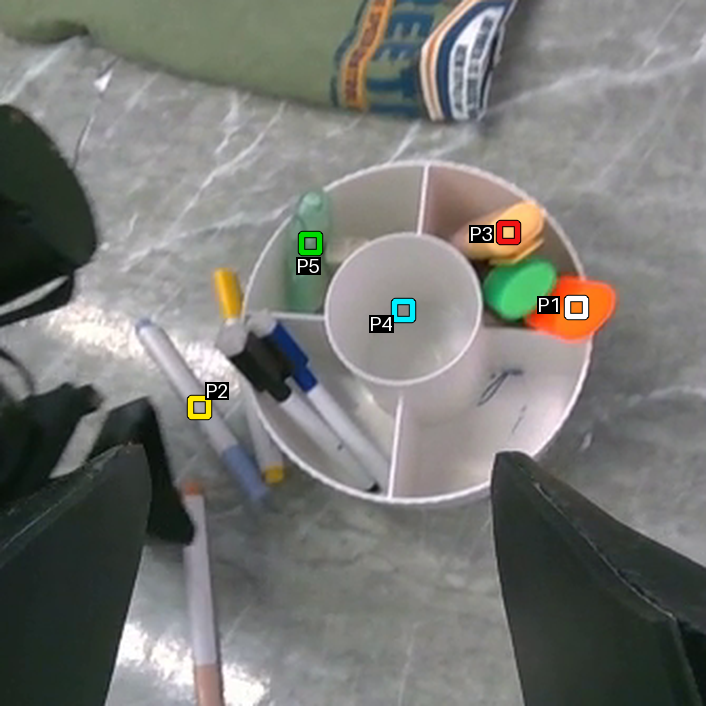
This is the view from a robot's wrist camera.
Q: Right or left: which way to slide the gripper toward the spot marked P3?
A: Right
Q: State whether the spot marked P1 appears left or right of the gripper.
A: Right
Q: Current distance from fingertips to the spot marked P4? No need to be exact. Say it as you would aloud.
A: Two hundred seventy-five millimetres
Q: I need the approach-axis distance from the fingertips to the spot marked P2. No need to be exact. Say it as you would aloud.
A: One hundred eighty-nine millimetres
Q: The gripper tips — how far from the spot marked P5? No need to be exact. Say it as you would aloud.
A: Two hundred thirty-one millimetres
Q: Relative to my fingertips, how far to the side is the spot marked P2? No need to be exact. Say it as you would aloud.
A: Left seventy-five millimetres
